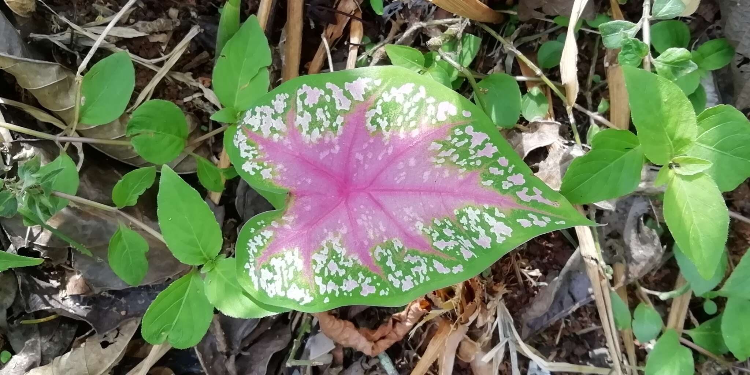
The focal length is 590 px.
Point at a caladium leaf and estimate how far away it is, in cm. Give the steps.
Location: (379, 190)
Endpoints: (244, 178), (583, 216)
Span in the image = √((583 - 244)² + (216 - 178)²) = 341 px
True span ≈ 14.2 cm
Depth = focal length · true span / span in the image = 590 · 14.2 / 341 = 24.6 cm
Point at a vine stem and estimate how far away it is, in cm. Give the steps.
Location: (110, 210)
Endpoints: (55, 190), (166, 241)
Span in the image = √((166 - 55)² + (241 - 190)²) = 122 px
True span ≈ 6.0 cm
Depth = focal length · true span / span in the image = 590 · 6.0 / 122 = 29.0 cm
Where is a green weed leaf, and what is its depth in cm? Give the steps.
Location: (697, 220)
Endpoints: (685, 175), (712, 276)
Span in the image = √((712 - 685)² + (276 - 175)²) = 105 px
True span ≈ 4.2 cm
Depth = focal length · true span / span in the image = 590 · 4.2 / 105 = 23.6 cm
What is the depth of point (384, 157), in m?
0.25
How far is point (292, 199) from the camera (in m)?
0.25
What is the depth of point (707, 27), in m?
0.29
